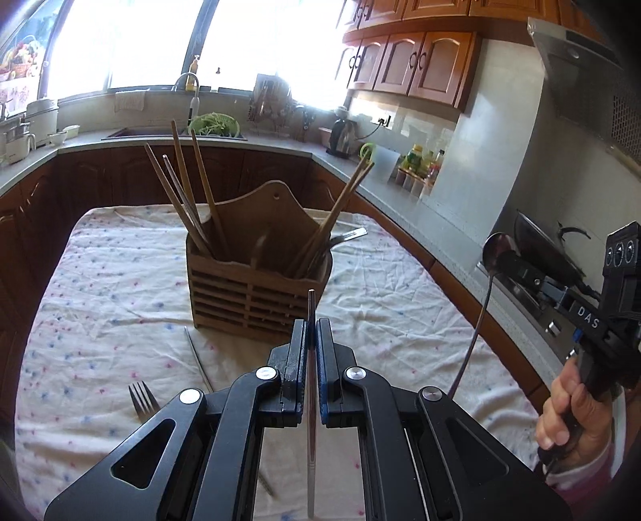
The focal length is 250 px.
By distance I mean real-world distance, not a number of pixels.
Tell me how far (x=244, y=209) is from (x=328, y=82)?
6.083 ft

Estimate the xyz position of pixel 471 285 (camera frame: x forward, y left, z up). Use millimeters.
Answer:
(506, -396, -54)

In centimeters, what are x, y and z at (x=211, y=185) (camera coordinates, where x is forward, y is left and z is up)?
(116.4, 49.7, 39.7)

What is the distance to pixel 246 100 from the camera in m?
1.385

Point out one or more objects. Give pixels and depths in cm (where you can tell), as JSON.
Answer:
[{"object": "cloth", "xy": [100, 289], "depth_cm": 27.5}, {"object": "fork", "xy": [142, 397], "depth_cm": 18.5}, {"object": "wooden utensil holder", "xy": [257, 295], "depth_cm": 25.5}, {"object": "metal chopstick", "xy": [311, 385]}, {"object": "wok", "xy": [549, 249]}]

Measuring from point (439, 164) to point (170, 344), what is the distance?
1314mm

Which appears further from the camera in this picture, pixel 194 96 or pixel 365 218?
pixel 194 96

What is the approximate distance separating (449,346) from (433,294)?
14.7 cm

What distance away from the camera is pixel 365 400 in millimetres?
63

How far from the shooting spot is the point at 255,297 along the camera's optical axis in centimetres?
26.0

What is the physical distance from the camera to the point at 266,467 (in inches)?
6.92

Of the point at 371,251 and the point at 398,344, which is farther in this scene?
the point at 371,251

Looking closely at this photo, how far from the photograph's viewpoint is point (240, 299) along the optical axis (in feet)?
0.850

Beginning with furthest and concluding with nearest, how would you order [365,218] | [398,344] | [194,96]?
1. [194,96]
2. [365,218]
3. [398,344]

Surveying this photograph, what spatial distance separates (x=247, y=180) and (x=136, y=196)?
2.002 ft

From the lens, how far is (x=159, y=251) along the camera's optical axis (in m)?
0.383

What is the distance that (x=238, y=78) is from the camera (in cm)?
138.0

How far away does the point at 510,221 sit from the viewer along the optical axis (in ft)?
2.179
